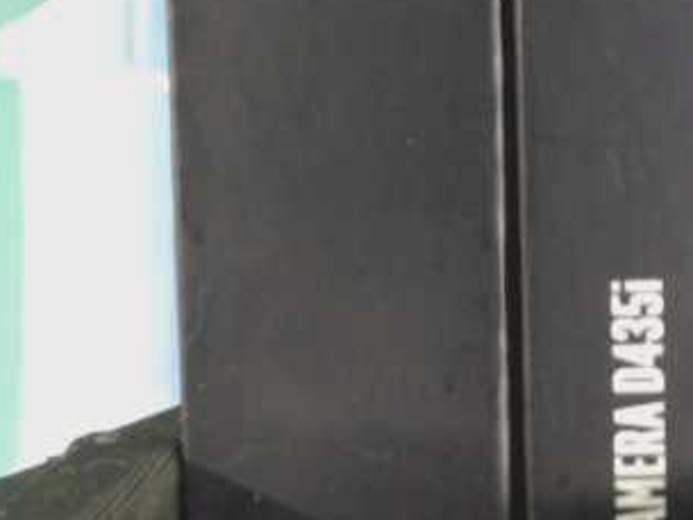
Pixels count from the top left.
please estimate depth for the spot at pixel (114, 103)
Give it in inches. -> About 9.6 in from the camera.
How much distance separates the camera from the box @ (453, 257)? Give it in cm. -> That's 12.1 cm.
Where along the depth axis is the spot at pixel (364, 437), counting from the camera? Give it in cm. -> About 12.6 cm from the camera.
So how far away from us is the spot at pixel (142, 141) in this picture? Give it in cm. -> Roughly 24.6 cm.
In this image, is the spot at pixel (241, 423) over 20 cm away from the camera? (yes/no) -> no
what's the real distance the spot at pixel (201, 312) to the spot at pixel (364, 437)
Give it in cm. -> It's about 1.7 cm.
